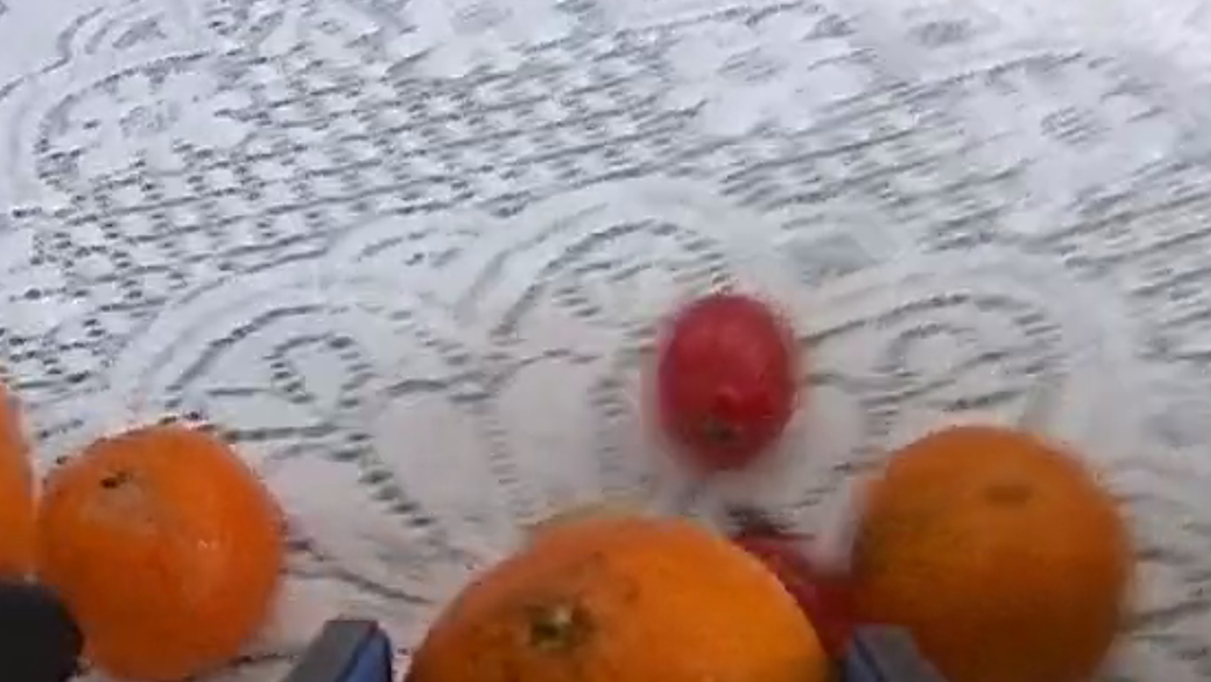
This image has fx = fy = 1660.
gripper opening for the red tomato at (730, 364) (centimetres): 2.5
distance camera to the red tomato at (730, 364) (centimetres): 28.8
